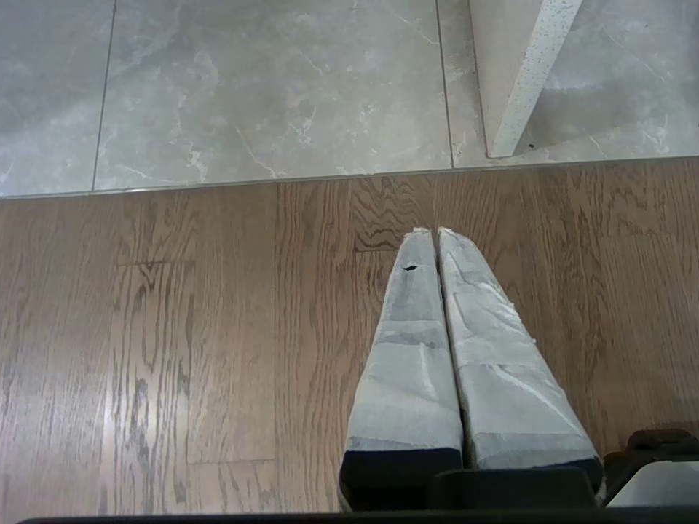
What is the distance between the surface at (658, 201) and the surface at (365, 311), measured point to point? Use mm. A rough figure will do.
513 millimeters
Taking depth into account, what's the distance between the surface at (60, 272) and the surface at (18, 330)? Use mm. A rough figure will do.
107 millimeters
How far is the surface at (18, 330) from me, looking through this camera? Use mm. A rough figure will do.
786 millimeters
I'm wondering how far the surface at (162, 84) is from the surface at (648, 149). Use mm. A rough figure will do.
862 millimeters
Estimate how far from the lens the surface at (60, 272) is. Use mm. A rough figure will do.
804 millimeters
